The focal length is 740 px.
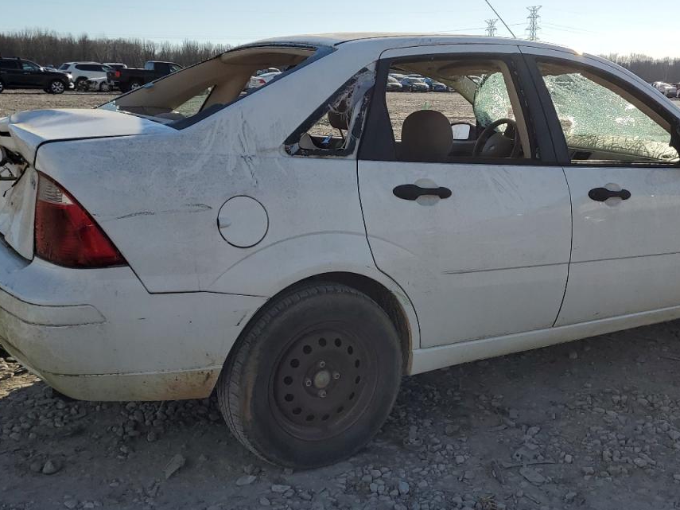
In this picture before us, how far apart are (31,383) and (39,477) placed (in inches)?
36.6

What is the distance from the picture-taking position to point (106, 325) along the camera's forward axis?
2.63 meters

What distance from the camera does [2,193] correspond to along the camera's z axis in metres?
3.16

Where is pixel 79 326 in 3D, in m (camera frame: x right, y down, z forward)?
(-0.89, 0.25, 2.61)

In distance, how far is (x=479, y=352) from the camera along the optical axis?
134 inches

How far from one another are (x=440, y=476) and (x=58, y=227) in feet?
5.81

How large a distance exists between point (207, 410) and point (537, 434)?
1571 mm

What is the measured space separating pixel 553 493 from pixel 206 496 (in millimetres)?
1381

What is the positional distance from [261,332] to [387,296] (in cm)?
60

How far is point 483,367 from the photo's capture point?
164 inches

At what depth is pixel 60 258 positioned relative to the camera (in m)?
2.64

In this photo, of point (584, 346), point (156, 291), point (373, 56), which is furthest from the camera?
point (584, 346)

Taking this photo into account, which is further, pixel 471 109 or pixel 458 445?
pixel 471 109

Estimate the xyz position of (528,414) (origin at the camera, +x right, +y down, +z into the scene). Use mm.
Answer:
(934, 787, 3630)

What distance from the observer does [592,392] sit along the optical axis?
385 centimetres

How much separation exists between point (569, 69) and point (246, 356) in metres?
2.27

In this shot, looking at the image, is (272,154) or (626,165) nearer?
(272,154)

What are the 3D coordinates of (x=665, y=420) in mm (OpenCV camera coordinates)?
(1590, 809, 3546)

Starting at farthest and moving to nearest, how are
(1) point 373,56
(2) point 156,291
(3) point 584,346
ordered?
(3) point 584,346
(1) point 373,56
(2) point 156,291

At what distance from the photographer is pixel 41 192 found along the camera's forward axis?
2.69m

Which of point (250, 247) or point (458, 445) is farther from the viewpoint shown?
point (458, 445)

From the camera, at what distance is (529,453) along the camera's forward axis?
3.26 meters

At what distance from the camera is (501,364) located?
4.21m
